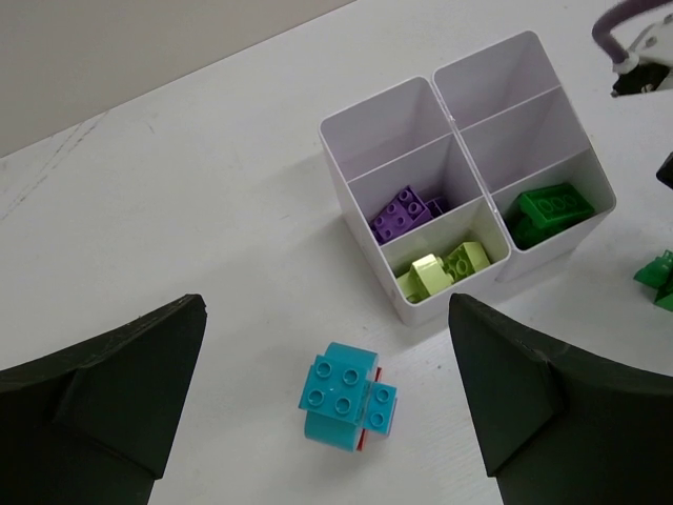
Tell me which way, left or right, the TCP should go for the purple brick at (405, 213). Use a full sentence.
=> Measured against the claw, the purple brick at (405, 213) lies right.
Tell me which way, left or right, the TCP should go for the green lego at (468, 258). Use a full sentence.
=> Measured against the claw, the green lego at (468, 258) lies right.
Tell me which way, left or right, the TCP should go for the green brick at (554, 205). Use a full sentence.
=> Measured against the claw, the green brick at (554, 205) lies right.
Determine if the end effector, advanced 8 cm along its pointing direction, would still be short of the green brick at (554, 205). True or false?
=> true
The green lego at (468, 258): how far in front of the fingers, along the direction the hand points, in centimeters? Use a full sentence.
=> The forward offset of the green lego at (468, 258) from the gripper's fingertips along the approach axis is 13.5 cm.
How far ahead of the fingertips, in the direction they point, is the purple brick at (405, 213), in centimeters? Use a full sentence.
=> The along-axis distance from the fingertips to the purple brick at (405, 213) works out to 16.8 cm.
